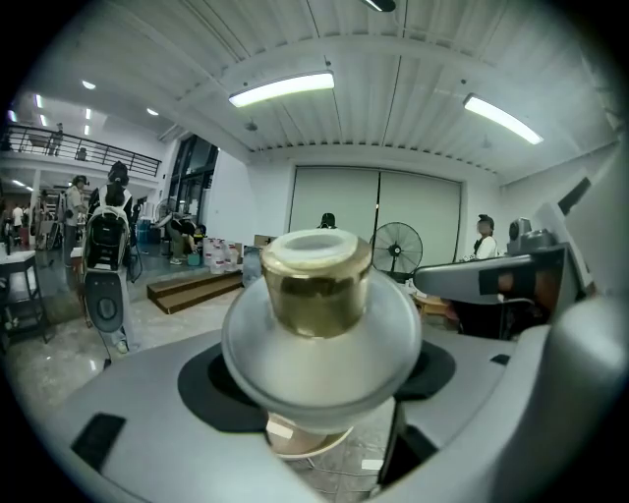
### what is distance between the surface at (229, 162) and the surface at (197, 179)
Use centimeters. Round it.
~184 centimeters.

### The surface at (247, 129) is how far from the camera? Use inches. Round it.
~62 inches.

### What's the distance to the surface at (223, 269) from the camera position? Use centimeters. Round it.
~256 centimeters.

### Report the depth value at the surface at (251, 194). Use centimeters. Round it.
~299 centimeters.

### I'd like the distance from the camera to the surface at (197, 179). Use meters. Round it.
~3.80 meters.

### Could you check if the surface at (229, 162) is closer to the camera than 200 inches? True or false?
True.

